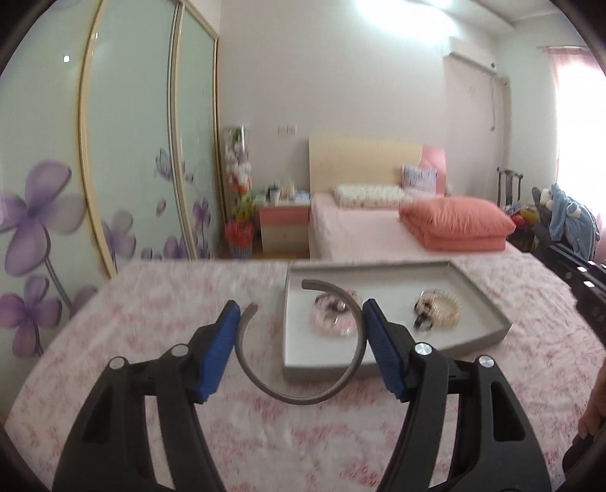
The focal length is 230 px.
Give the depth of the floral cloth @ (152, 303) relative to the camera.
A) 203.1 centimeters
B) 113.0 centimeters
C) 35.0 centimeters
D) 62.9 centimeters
C

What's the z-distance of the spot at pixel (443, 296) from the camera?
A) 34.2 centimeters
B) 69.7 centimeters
A

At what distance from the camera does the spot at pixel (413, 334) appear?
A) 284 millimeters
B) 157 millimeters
A

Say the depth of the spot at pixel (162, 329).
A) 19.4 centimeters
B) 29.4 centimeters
B

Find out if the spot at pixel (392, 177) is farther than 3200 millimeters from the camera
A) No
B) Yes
A

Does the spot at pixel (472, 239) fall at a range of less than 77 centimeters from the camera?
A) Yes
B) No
B

